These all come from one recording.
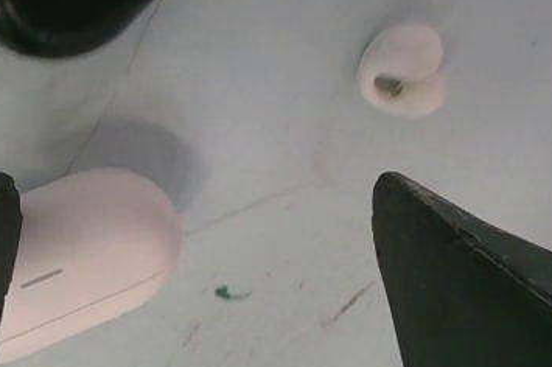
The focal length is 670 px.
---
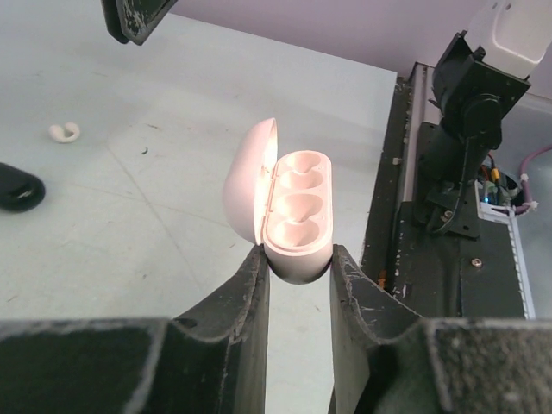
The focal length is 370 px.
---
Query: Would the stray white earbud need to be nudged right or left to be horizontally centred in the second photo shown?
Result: right
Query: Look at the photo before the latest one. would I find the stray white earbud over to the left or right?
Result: right
